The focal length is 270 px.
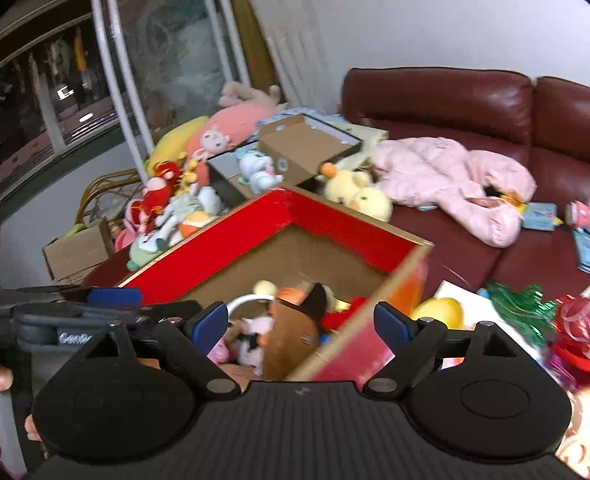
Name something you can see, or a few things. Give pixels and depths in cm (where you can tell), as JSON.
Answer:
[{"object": "pink jacket", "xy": [453, 177], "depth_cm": 76.5}, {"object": "yellow ball", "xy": [438, 312]}, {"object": "red cardboard box", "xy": [229, 254], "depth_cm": 42.4}, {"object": "brown plush", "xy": [291, 332], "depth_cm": 32.7}]

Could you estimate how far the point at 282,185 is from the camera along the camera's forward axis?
1.462ft

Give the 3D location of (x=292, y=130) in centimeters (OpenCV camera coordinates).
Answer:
(-3.5, -43.2, 102.4)

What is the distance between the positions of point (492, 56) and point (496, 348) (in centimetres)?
126.2

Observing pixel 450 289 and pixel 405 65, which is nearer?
pixel 450 289

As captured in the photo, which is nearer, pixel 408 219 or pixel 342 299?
pixel 342 299

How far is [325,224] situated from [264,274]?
157mm

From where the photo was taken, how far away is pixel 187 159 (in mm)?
1080

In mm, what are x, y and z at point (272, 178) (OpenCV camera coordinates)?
(-92, -196, 849)

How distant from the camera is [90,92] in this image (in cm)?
166.5

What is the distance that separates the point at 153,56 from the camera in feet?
3.685

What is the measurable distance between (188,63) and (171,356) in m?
1.770

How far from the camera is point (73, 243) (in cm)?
93.8

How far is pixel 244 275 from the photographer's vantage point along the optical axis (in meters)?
0.464

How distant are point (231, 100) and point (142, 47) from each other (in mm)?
661

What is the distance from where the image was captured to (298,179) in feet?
2.932

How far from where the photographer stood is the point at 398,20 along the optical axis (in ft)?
3.126

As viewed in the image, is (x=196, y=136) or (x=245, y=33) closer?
(x=196, y=136)
